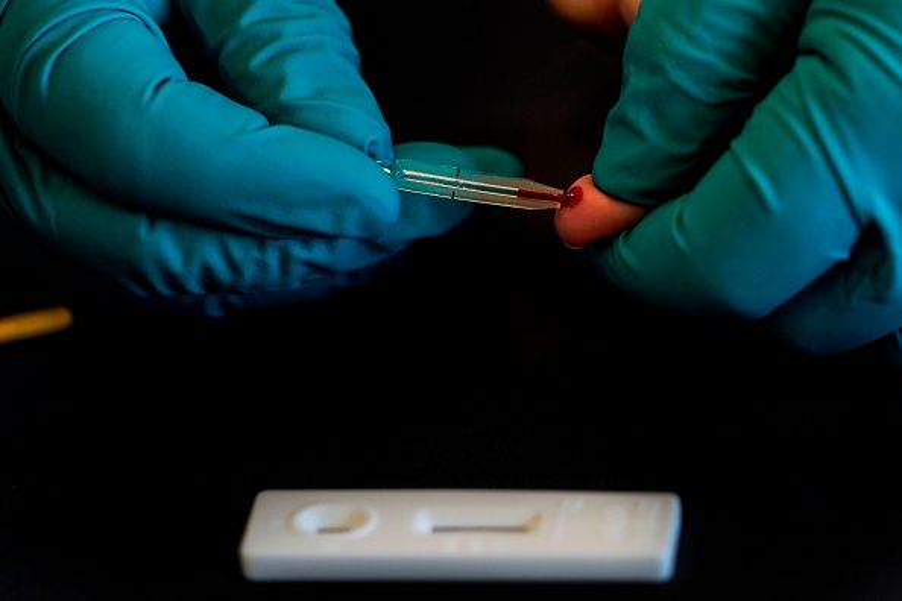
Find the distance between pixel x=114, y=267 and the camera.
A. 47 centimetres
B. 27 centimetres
B

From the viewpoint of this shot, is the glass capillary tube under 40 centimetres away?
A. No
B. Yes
B

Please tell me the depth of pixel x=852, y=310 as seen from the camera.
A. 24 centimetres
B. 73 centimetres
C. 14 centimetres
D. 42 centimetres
A

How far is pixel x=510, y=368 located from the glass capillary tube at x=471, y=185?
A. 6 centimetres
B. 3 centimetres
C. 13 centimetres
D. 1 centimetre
B

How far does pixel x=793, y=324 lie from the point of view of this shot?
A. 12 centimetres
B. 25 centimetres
B

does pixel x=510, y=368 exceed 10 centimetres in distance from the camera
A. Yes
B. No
A

